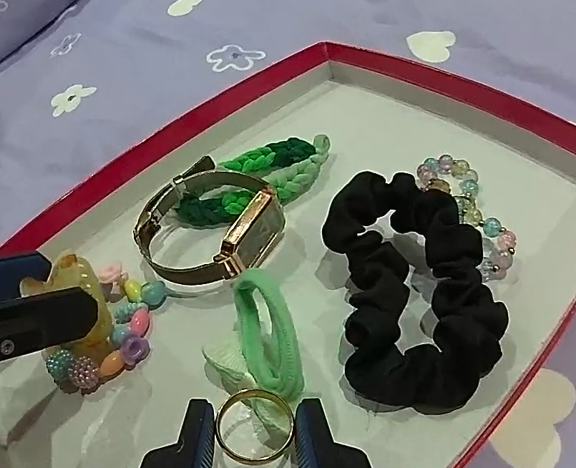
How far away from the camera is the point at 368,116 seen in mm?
246

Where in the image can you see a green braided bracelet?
(277, 164)

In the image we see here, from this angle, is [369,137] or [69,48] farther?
[69,48]

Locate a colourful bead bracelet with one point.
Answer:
(116,341)

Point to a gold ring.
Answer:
(252, 434)

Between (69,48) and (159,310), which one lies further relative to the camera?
(69,48)

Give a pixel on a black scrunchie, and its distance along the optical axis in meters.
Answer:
(421,295), 0.155 meters

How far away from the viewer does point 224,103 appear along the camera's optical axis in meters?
0.25

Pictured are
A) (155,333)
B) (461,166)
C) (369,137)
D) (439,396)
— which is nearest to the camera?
(439,396)

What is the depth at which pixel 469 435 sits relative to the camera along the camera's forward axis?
118 mm

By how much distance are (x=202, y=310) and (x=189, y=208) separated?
5.5cm

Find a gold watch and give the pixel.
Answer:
[220,236]

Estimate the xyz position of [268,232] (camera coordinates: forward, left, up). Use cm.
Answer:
(18.2, 0.8, 0.1)

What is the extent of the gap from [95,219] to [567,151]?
0.24 metres

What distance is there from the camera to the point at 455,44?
281 mm

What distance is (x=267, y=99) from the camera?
265 mm

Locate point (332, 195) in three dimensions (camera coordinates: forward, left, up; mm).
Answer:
(206, -21, 18)

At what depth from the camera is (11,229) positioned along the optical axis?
0.23 metres

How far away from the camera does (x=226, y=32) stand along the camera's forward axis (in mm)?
335

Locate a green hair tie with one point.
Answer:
(270,337)

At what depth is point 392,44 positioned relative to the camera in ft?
0.97

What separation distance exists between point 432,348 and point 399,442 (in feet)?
0.10
